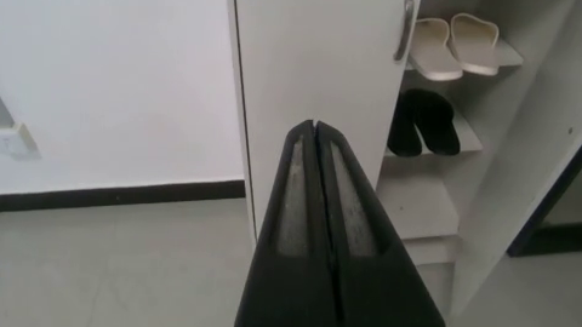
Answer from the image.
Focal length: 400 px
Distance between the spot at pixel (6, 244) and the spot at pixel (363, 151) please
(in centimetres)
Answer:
94.7 cm
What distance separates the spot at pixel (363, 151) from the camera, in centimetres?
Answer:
68.3 cm
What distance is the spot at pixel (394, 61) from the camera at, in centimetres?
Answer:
56.3 cm
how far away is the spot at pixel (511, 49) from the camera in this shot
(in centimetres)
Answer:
69.0 cm
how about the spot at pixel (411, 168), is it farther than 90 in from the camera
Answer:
No
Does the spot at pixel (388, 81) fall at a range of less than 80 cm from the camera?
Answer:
Yes
